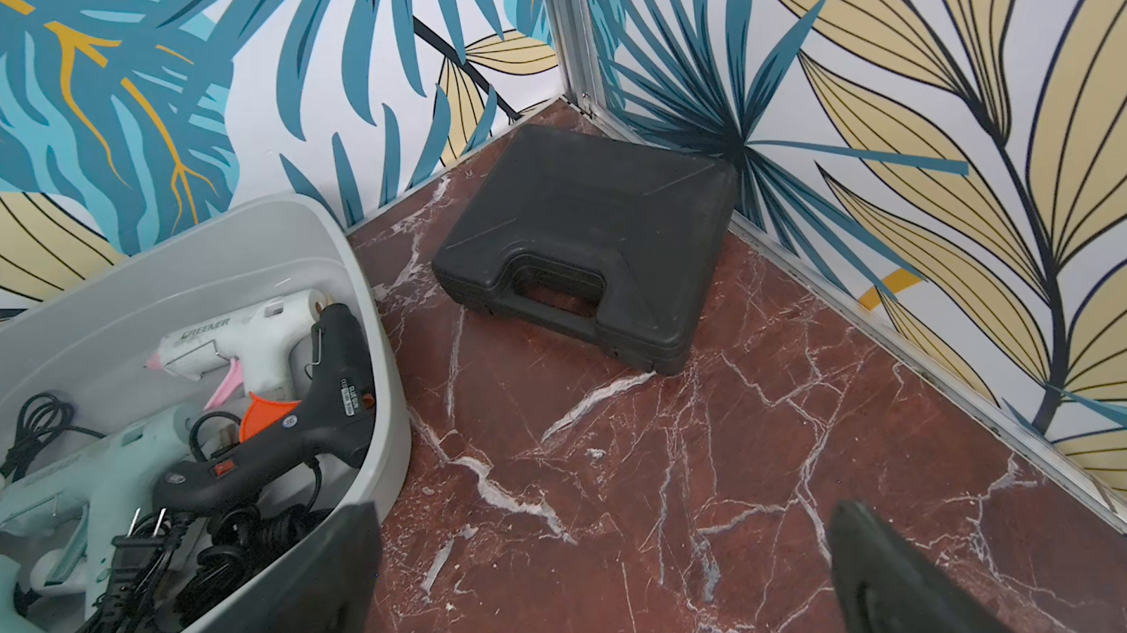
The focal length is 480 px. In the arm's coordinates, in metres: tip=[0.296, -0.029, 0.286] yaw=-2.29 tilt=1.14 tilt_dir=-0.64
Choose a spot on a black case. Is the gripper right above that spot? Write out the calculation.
Black case: at (587, 236)
Going straight down, the gripper lands at: (670, 620)
Error right in the image ≈ -0.048 m
Error up in the image ≈ 0.246 m
Image right, in the arm's axes = (cos(yaw), sin(yaw)) = (cos(-2.29), sin(-2.29)) = (-0.659, -0.752)
Image up, in the arm's axes = (-sin(yaw), cos(yaw)) = (0.752, -0.659)
Move = error right * image right + error up * image up = -0.048 * (-0.659, -0.752) + 0.246 * (0.752, -0.659) = (0.217, -0.126) m
New position = tip + move = (0.296, -0.029) + (0.217, -0.126) = (0.513, -0.155) m
Length of the move = sqrt(0.217^2 + (-0.126)^2) = 0.251 m
Lined up (within 0.02 m)? 0.251 >= 0.02, so no
